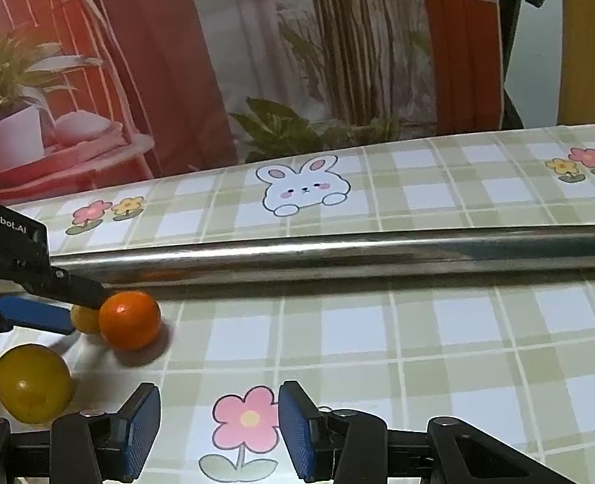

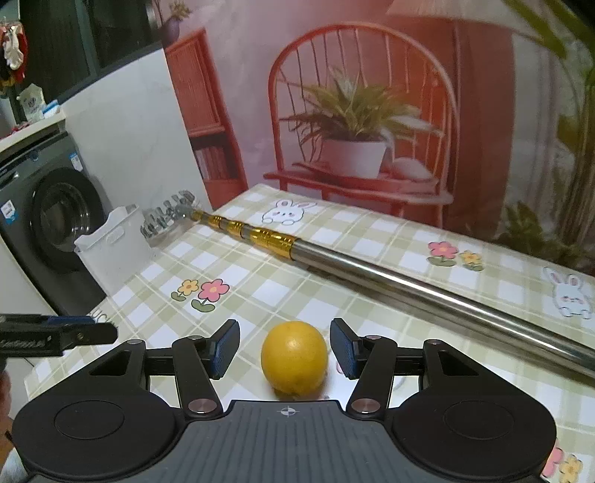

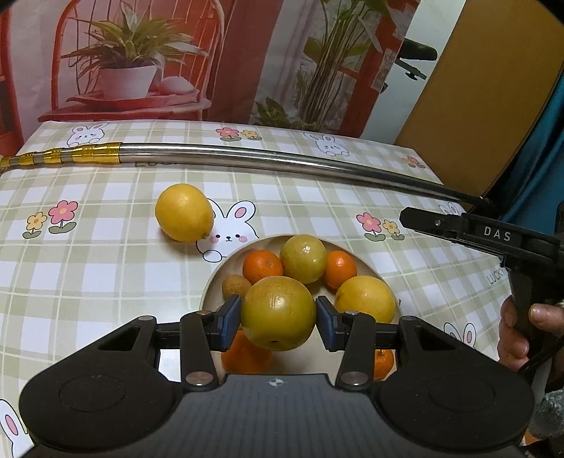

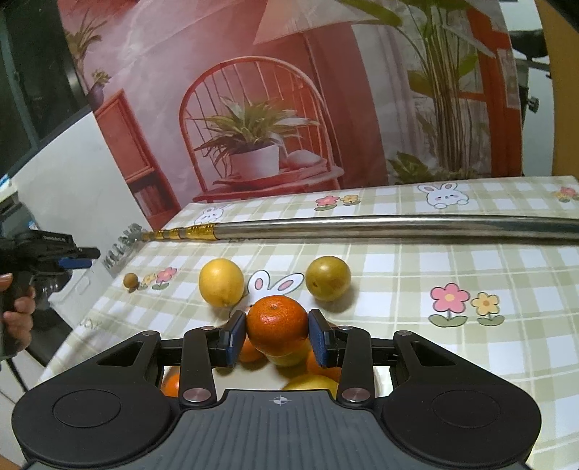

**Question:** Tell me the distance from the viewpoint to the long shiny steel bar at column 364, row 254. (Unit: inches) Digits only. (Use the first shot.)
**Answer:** 10.9

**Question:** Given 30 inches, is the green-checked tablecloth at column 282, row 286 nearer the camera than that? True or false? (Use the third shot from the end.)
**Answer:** True.

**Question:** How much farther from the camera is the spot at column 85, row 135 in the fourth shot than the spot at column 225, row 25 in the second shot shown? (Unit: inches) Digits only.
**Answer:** 21.8

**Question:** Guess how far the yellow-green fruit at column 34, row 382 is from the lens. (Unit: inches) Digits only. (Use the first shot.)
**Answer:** 8.6

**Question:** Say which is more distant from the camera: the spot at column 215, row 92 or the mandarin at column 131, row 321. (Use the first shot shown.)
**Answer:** spot at column 215, row 92

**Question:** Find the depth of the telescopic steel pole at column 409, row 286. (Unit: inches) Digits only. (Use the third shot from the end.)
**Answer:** 10.7

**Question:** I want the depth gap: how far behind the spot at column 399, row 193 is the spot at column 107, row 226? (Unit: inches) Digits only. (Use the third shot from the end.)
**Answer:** 19.5

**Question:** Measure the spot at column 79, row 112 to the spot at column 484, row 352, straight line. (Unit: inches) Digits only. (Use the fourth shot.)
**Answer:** 69.7

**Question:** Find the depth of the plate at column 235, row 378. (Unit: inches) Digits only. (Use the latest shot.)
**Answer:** 9.5

